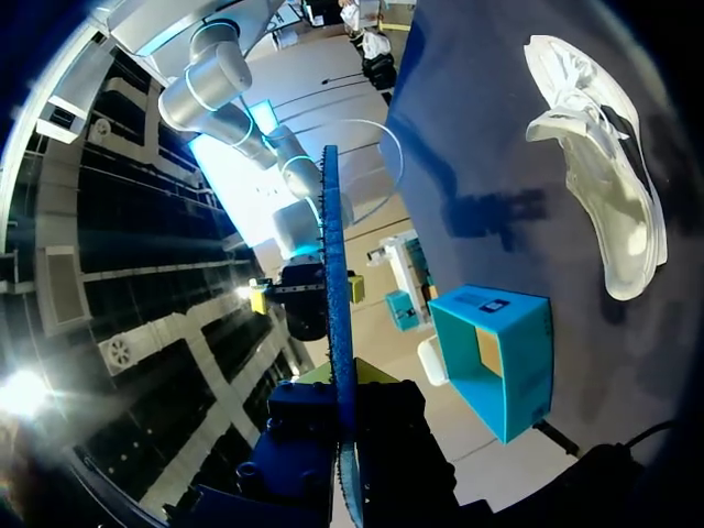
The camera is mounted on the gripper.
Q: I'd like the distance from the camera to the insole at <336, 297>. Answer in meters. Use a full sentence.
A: The estimated depth of the insole at <336, 297> from the camera is 0.081 meters.
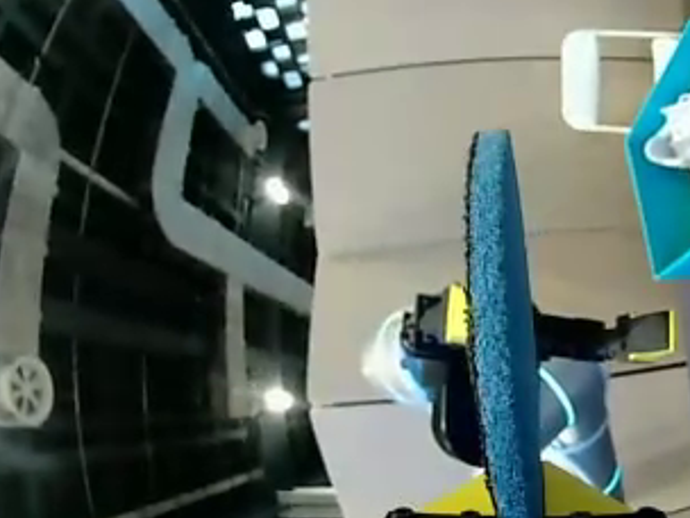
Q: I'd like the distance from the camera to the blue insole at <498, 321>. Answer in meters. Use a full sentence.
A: The estimated depth of the blue insole at <498, 321> from the camera is 0.075 meters.
